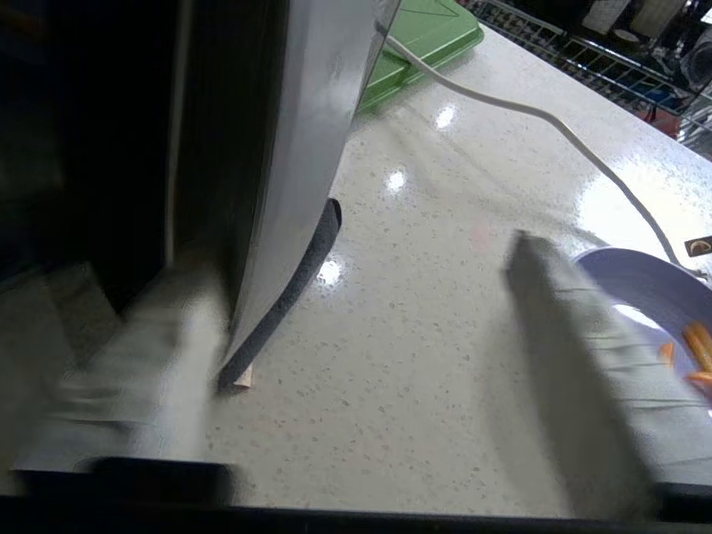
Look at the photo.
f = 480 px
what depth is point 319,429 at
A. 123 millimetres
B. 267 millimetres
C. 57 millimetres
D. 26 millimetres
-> B. 267 millimetres
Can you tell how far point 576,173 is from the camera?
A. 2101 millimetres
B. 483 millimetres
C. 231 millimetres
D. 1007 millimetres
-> B. 483 millimetres
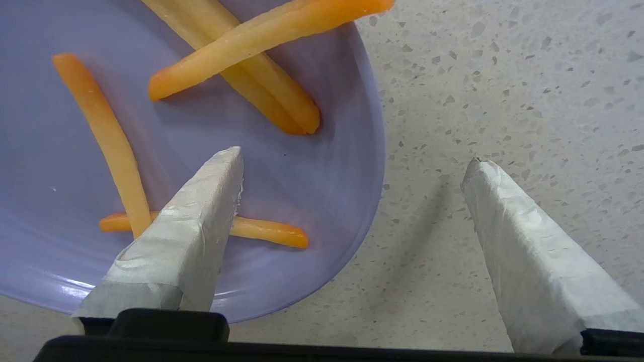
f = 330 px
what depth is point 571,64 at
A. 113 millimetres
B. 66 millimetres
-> A. 113 millimetres
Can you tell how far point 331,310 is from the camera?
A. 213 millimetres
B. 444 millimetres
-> A. 213 millimetres
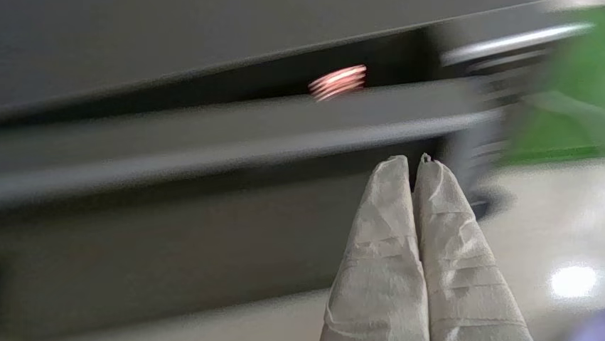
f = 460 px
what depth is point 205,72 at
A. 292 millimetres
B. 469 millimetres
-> A. 292 millimetres
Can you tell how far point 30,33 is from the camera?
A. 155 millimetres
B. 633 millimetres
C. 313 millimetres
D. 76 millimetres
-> C. 313 millimetres
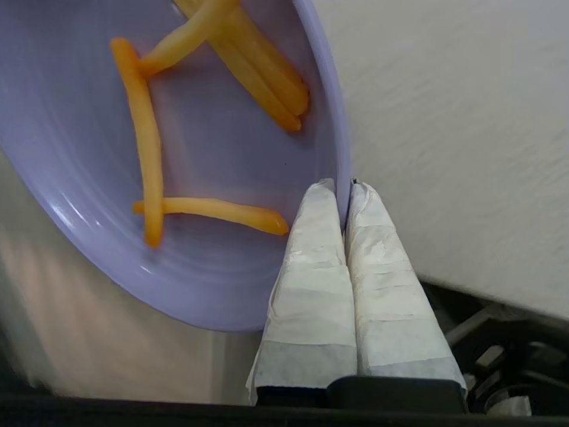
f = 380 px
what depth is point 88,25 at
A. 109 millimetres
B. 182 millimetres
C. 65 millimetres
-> B. 182 millimetres
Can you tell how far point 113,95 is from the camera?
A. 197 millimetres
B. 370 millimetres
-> A. 197 millimetres
